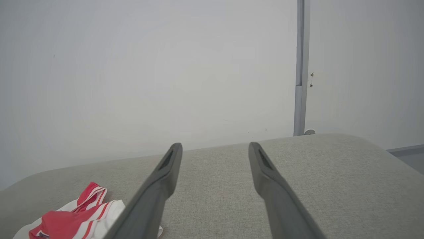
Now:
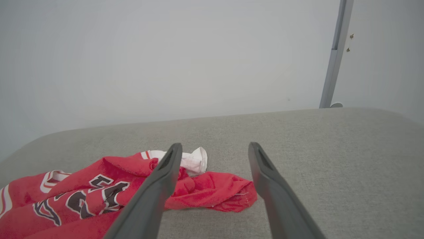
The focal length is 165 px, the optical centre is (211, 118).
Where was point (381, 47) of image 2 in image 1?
[338, 82]
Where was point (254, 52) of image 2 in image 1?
[232, 91]
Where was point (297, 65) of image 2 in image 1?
[270, 100]
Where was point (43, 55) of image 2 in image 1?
[38, 98]
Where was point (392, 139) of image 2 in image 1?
[350, 161]
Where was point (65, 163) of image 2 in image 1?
[55, 203]
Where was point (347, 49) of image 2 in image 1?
[310, 85]
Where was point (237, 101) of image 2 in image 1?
[221, 133]
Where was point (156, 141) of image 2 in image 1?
[145, 175]
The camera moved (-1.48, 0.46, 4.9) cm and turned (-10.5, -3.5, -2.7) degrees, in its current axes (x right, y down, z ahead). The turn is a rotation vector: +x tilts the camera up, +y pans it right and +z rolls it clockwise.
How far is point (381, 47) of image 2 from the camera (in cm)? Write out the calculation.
Same point in image 1: (338, 82)
Lens distortion: too large to triangulate
Depth by eye ≈ 48.3 cm
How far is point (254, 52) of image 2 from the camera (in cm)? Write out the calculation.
Same point in image 1: (232, 91)
Lens distortion: small
Corrected for the turn = (232, 91) rotated by (10.5, 3.5, 2.7) degrees = (246, 60)
Parallax in x = 246 - 254 = -8 px, too small to triangulate
Depth by eye ≈ 47.5 cm
